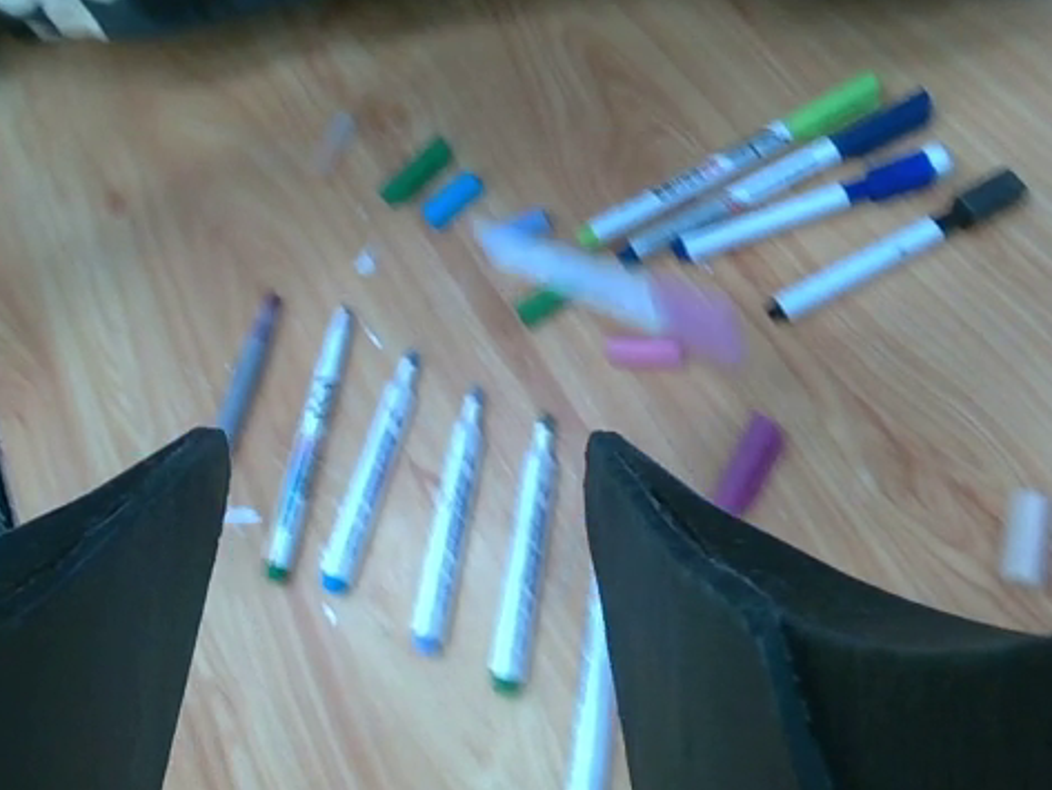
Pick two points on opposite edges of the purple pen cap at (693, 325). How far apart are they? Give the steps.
Real size ≈ 2.8 cm
Edges: (685, 348), (707, 288)
Size in pixels = √((707 - 685)² + (348 - 288)²) = 64 px
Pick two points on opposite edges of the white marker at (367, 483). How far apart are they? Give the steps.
Real size ≈ 11.0 cm
Edges: (330, 590), (413, 352)
Size in pixels = √((413 - 330)² + (590 - 352)²) = 252 px
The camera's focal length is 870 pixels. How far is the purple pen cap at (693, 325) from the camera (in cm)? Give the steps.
Distance = focal length · real size / size in pixels = 870 · 2.8 / 64 = 38.1 cm
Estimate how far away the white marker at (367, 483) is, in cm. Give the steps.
Distance = focal length · real size / size in pixels = 870 · 11.0 / 252 = 38.0 cm
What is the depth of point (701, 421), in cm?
34.8
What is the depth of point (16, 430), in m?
0.467
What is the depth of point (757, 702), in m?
0.070
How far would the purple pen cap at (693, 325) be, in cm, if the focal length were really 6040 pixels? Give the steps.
Distance = focal length · real size / size in pixels = 6040 · 2.8 / 64 = 264.2 cm
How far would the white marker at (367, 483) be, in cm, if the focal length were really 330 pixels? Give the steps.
Distance = focal length · real size / size in pixels = 330 · 11.0 / 252 = 14.4 cm
